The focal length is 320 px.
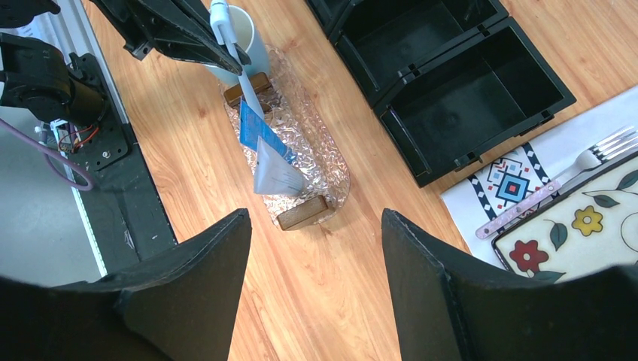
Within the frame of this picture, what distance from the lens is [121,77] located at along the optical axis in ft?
1.750

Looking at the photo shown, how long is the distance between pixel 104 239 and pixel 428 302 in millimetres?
538

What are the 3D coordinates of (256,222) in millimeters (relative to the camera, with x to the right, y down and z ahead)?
(-85, 63, 459)

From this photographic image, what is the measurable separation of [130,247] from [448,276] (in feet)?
1.688

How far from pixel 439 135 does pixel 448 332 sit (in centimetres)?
39.5

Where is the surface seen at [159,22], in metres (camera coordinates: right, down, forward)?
(-0.132, -0.132, 0.271)

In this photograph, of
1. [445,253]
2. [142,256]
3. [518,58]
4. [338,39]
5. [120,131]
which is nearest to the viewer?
[445,253]

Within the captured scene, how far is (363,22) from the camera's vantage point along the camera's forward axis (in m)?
0.439

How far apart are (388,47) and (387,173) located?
0.182 m

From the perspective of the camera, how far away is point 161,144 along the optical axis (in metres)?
0.503

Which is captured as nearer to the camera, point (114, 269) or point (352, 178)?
point (352, 178)

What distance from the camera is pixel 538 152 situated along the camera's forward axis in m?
0.405

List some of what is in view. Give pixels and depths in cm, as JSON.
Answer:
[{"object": "square floral plate", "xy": [580, 233], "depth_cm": 37.7}, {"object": "patterned white cloth", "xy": [511, 180], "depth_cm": 40.7}, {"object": "fork", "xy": [602, 147], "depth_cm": 38.9}]

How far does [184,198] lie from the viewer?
482 millimetres

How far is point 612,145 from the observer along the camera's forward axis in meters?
0.387

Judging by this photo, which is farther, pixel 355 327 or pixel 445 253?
pixel 355 327

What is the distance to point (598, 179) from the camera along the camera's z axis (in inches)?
14.75

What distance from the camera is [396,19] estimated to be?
464 mm
